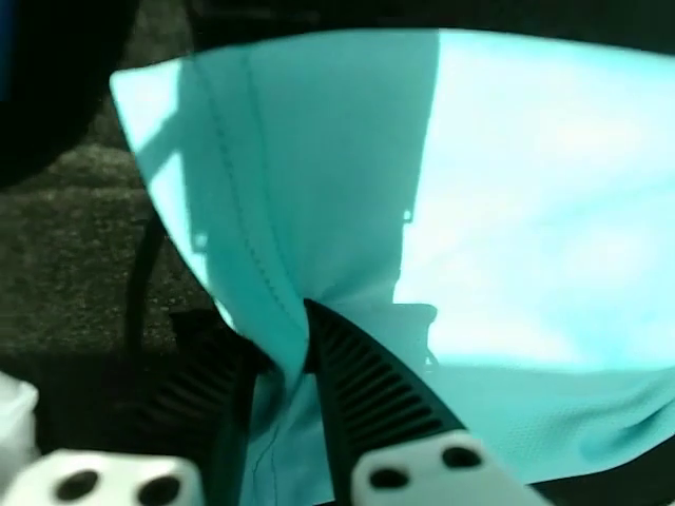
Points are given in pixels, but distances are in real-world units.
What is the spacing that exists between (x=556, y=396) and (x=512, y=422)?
0.015 meters

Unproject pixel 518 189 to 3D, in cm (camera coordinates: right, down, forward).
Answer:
(4.8, -1.4, 12.0)

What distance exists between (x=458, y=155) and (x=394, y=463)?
0.234 feet

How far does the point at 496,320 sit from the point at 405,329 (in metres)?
0.026

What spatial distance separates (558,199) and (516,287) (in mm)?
25

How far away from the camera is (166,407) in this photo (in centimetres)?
8.9

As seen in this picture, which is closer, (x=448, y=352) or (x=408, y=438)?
(x=408, y=438)

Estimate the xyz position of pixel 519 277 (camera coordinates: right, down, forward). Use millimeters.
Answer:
(52, 8, 129)

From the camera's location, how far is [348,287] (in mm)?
124

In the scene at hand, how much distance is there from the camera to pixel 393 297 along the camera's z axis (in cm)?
12.8

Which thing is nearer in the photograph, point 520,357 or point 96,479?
point 96,479

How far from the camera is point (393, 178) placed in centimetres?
11.4

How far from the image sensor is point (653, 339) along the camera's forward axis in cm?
13.9

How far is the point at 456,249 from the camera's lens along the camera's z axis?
12.5cm

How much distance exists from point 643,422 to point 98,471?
6.25 inches

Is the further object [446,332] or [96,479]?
[446,332]

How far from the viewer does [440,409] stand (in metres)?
0.088

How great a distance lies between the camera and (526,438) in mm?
146

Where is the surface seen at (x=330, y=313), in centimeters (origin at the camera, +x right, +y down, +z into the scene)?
(0.1, 1.6, 11.6)

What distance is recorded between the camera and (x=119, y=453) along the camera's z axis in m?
0.077

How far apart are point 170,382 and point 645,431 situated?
14.8 centimetres
